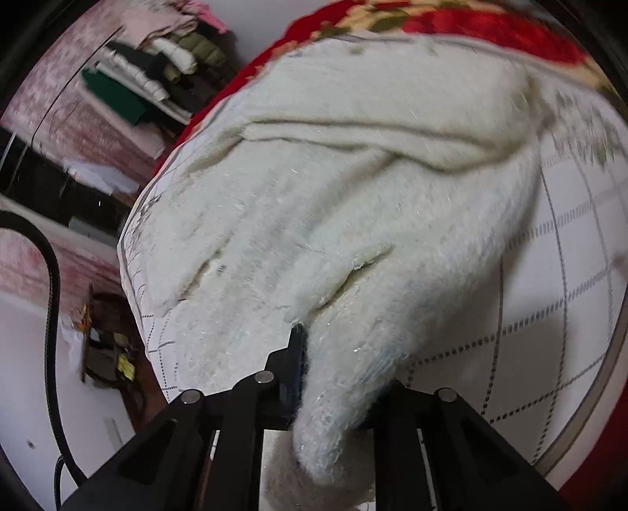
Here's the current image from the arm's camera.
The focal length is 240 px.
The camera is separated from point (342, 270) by 12.6 cm.
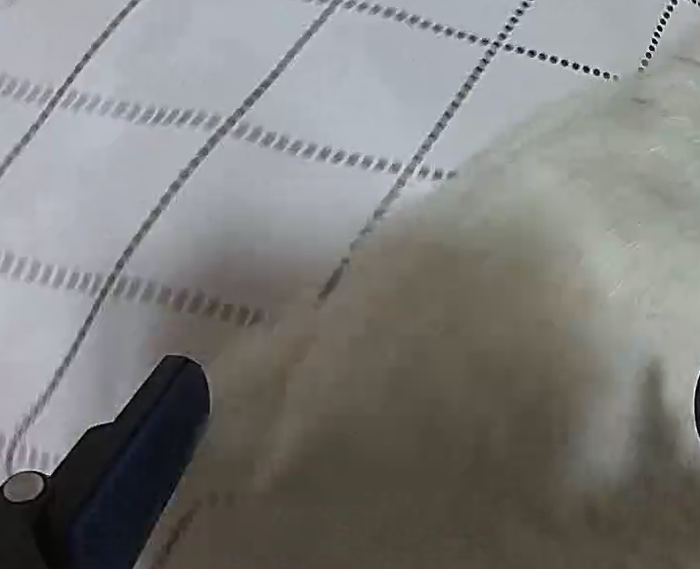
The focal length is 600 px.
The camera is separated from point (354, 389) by 17.8 cm.
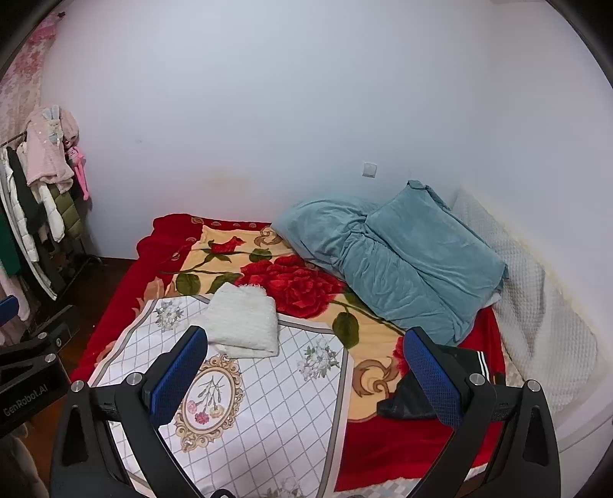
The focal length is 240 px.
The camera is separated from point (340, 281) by 109.2 cm.
